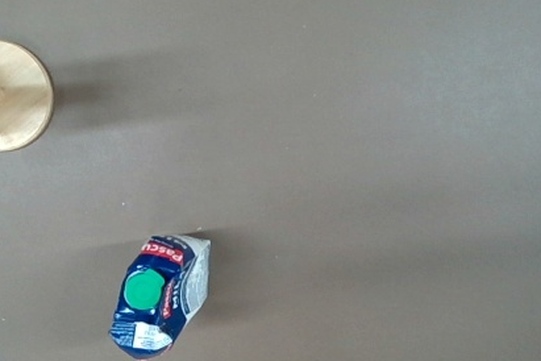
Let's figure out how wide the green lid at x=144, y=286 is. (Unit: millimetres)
32 millimetres
